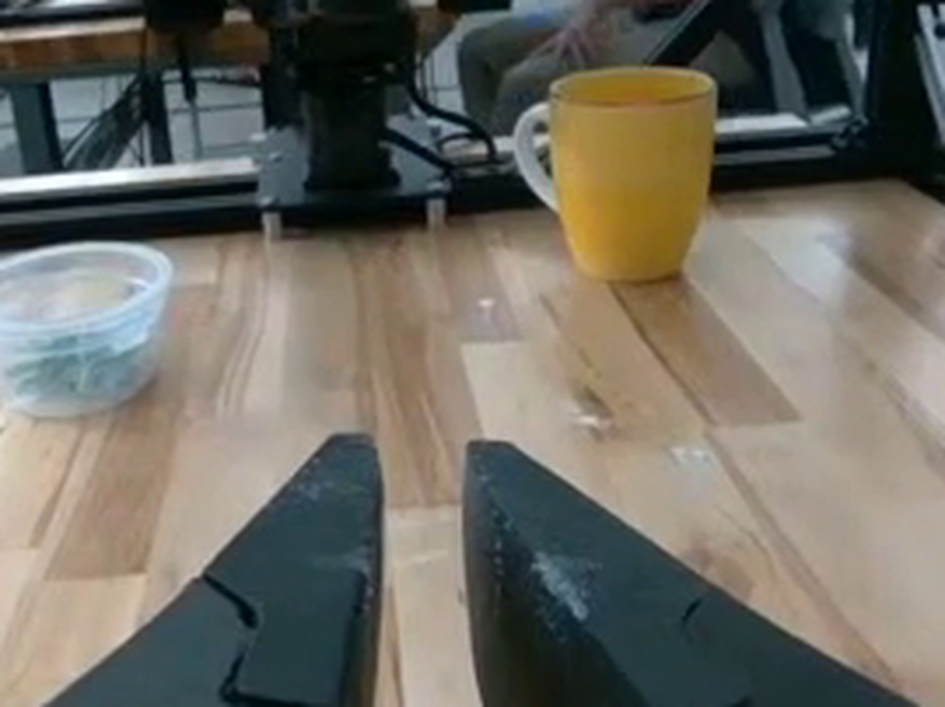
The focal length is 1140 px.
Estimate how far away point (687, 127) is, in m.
0.579
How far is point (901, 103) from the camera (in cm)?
71.7
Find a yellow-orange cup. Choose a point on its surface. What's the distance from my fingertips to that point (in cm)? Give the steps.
Where the fingertips would meet: pixel (436, 503), depth ≈ 11.0 cm
Yellow-orange cup: pixel (628, 117), depth ≈ 57.4 cm
Forward = object depth - fingertip depth = 57.4 - 11.0 = 46.4 cm
Right of the fingertips ≈ 14.0 cm
Down from the fingertips ≈ -11.5 cm
Straight-line distance = sqrt(forward^2 + right^2 + down^2) = sqrt(46.4^2 + 14.0^2 + (-11.5)^2) = 49.8 cm
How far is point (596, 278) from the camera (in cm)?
62.5
